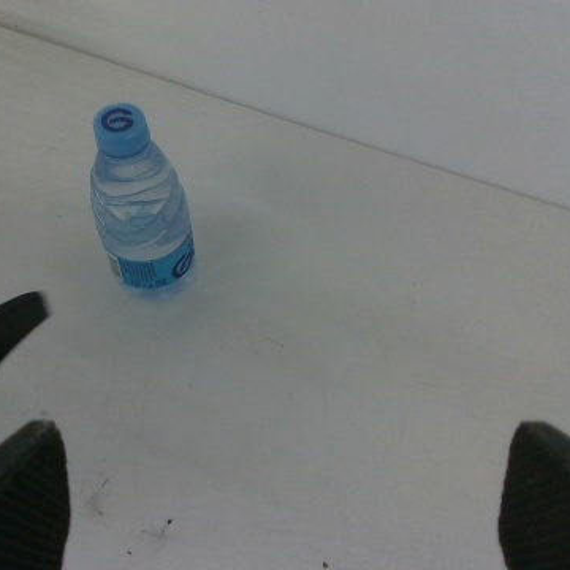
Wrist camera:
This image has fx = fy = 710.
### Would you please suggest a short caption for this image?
Water bottle on a white surface

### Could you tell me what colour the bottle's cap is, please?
Light blue

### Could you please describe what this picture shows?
A small clear plastic bottle with a blue cap and label stands on a pale surface, with dark gripper parts visible at the edges of the view.

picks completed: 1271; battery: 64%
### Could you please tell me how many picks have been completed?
1271 picks have been completed.

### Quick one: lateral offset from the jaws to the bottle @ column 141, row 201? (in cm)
Left: 7.3 cm

